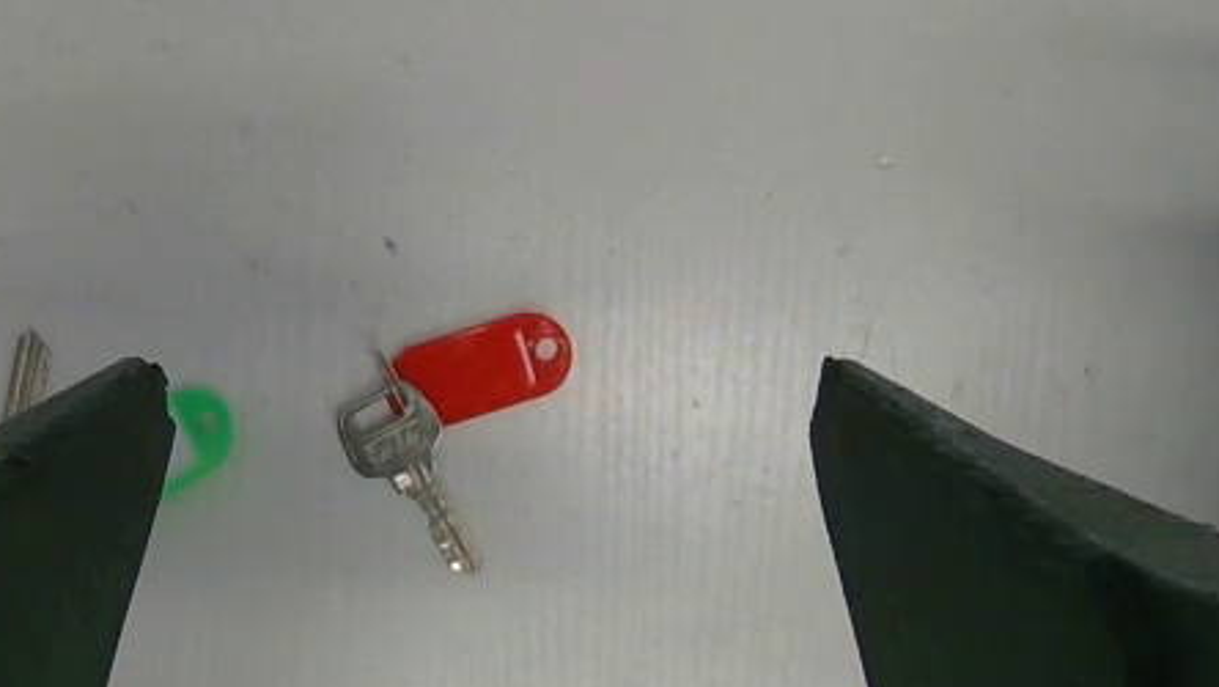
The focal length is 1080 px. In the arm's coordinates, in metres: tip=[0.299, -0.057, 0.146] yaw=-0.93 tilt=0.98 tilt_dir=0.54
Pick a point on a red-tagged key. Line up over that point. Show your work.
Red-tagged key: pixel (506, 361)
Spot straight below the gripper: (433, 363)
Offset right in the image ~ 0.018 m
Offset up in the image ~ 0.001 m
Image right, in the arm's axes = (cos(yaw), sin(yaw)) = (cos(-0.93), sin(-0.93)) = (0.598, -0.802)
Image up, in the arm's axes = (-sin(yaw), cos(yaw)) = (0.802, 0.598)
Move = offset right * image right + offset up * image up = 0.018 * (0.598, -0.802) + 0.001 * (0.802, 0.598) = (0.012, -0.014) m
New position = tip + move = (0.299, -0.057) + (0.012, -0.014) = (0.311, -0.071) m
Distance to move = sqrt(0.012**2 + (-0.014)**2) = 0.018 m
Lined up before the move (within 0.02 m)? 0.018 < 0.02, so yes
